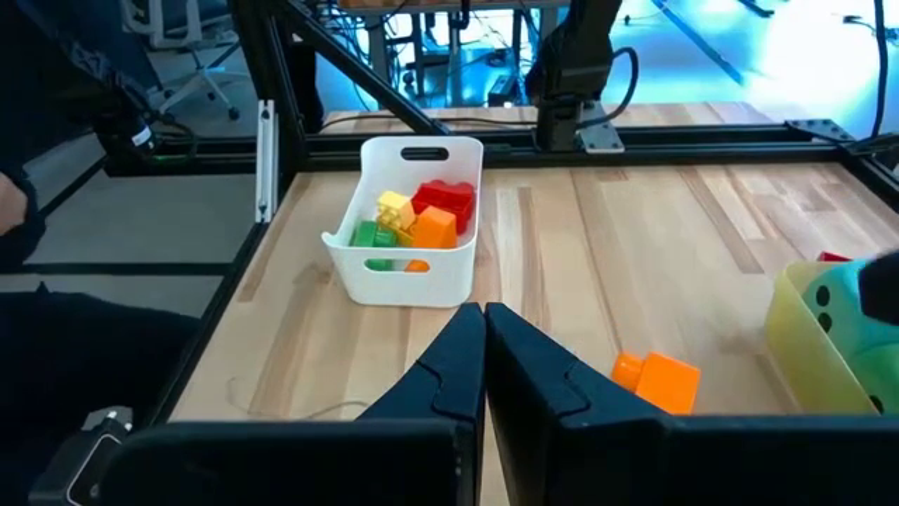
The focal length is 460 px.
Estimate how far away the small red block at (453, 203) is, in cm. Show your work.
Physical size ≈ 6.5 cm
Edges: (421, 187), (471, 212)
Size in pixels = √((471 − 421)² + (212 − 187)²) = 56 px
Distance from the camera = focal length × physical size / size in pixels = 460 × 6.5 / 56 = 53.4 cm
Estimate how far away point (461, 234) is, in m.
0.518
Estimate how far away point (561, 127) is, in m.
0.580
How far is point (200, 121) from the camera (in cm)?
271.1
